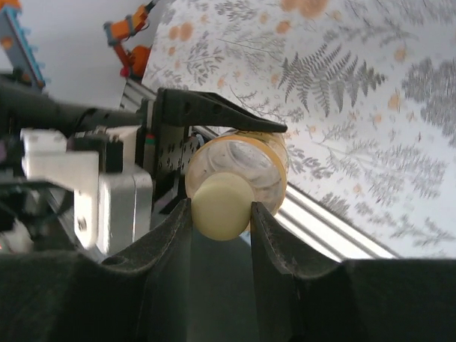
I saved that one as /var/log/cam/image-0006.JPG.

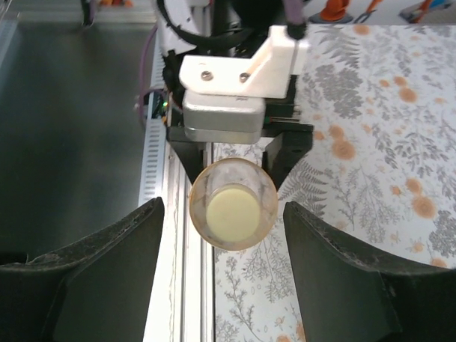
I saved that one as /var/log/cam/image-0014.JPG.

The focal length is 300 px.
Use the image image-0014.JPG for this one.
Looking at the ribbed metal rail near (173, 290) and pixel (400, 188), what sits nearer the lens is the ribbed metal rail near (173, 290).
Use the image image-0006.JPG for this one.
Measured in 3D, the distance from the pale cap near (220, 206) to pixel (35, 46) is 64.6 centimeters.
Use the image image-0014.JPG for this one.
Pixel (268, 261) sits 48.2 centimeters from the camera.
